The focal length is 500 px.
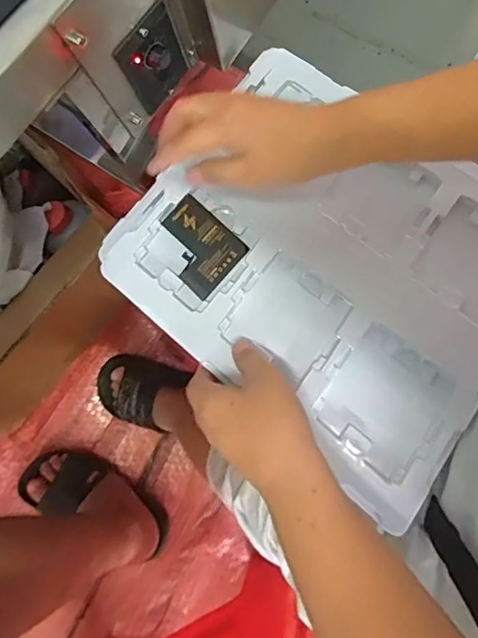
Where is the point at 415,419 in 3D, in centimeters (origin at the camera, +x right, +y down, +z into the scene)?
(14.3, 6.6, 43.1)

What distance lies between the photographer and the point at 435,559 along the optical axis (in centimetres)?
42.5

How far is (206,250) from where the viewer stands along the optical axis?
0.456 meters

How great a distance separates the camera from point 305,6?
1043 mm

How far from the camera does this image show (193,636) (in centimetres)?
82.1

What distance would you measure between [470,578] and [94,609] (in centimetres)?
75.6

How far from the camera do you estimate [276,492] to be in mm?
345

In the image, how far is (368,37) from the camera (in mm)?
1046

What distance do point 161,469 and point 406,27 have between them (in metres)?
1.097

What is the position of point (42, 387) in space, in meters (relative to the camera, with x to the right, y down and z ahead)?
(-0.312, 0.080, 0.922)

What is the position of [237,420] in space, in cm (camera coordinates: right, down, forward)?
(0.2, 5.4, 37.3)

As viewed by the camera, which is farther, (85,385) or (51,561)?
(85,385)

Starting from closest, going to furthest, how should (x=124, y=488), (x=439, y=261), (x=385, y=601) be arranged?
1. (x=385, y=601)
2. (x=439, y=261)
3. (x=124, y=488)

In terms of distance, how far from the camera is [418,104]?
0.289 m

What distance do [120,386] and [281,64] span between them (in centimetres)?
65.1

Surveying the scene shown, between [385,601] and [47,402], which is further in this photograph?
[47,402]

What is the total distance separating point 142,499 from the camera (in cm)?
97.8

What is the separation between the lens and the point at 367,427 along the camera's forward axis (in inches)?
17.05

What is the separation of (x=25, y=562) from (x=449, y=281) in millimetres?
557

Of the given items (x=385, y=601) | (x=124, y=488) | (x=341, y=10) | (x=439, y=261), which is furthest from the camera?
(x=341, y=10)

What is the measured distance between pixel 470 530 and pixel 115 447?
0.713m

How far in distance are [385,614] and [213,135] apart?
279 mm

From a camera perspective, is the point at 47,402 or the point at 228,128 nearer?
the point at 228,128
